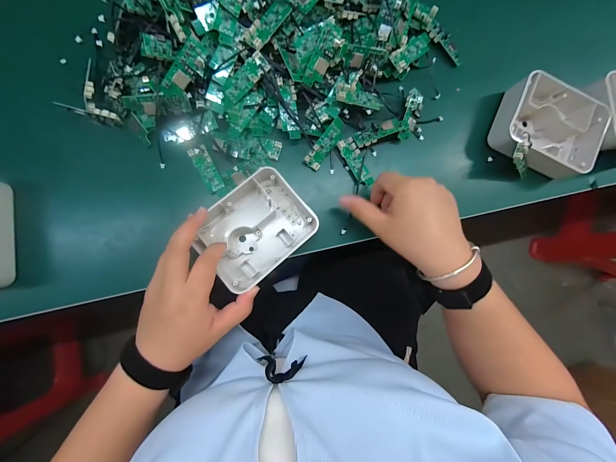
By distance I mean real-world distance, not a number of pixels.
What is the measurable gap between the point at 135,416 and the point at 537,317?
5.063 ft

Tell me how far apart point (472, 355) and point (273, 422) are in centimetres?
24.7

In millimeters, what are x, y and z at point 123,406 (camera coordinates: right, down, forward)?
(-191, 181, 270)

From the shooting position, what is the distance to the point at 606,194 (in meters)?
0.994

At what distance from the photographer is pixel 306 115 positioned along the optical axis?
345 millimetres

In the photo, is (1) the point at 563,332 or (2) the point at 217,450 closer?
(2) the point at 217,450

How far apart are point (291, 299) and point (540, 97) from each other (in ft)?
1.716

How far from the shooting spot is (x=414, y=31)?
35.7cm

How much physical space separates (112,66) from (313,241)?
1.067 ft

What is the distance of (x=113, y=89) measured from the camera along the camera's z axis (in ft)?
0.985

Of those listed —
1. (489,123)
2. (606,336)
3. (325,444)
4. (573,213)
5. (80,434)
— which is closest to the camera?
(325,444)

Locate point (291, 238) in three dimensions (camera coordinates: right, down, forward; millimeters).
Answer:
(-21, 10, 333)

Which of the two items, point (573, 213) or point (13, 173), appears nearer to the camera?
point (13, 173)

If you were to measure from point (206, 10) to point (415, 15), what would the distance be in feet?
0.902

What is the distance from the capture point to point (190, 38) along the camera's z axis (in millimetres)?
285

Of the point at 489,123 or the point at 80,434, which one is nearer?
the point at 80,434

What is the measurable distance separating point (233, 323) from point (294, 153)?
0.225 meters

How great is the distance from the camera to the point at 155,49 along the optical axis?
0.930 ft

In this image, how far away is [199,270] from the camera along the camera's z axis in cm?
26.5

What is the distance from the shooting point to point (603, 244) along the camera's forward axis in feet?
3.398

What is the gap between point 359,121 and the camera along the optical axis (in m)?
0.346

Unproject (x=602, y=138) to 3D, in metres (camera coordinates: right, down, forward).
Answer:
(0.385, -0.122, 0.343)

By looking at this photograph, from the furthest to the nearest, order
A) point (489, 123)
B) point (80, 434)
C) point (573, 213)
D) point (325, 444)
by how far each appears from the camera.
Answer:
point (573, 213) > point (489, 123) > point (80, 434) > point (325, 444)
